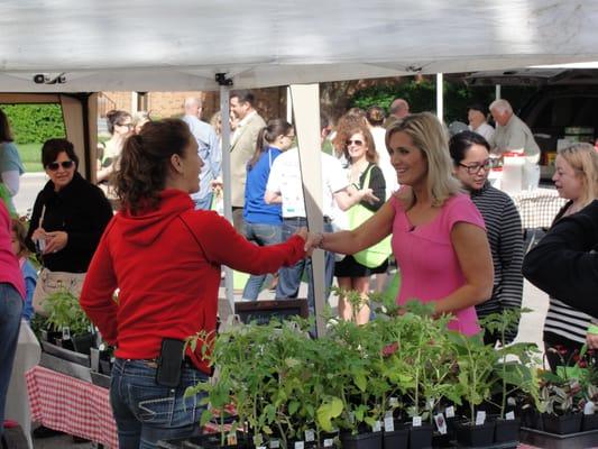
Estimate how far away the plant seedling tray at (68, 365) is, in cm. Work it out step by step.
Endpoints: (40, 358), (90, 375)
Physical size ~ 24.9 cm
Size in pixels = sqrt((90 - 40)**2 + (375 - 358)**2) = 53 px
Focal length ~ 1100 px
Depth = focal length * physical size / size in pixels = 1100 * 24.9 / 53 = 516.8 cm
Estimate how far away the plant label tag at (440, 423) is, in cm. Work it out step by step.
Endpoints: (438, 413), (443, 434)
Physical size ~ 6.4 cm
Size in pixels = sqrt((443 - 438)**2 + (434 - 413)**2) = 22 px
Depth = focal length * physical size / size in pixels = 1100 * 6.4 / 22 = 320.0 cm
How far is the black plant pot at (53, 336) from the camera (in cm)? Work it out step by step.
Endpoints: (41, 337), (62, 337)
Physical size ~ 10.3 cm
Size in pixels = 62 - 41 = 21 px
Depth = focal length * physical size / size in pixels = 1100 * 10.3 / 21 = 539.5 cm
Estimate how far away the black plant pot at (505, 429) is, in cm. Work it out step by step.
Endpoints: (494, 432), (519, 432)
Physical size ~ 7.3 cm
Size in pixels = 519 - 494 = 25 px
Depth = focal length * physical size / size in pixels = 1100 * 7.3 / 25 = 321.2 cm
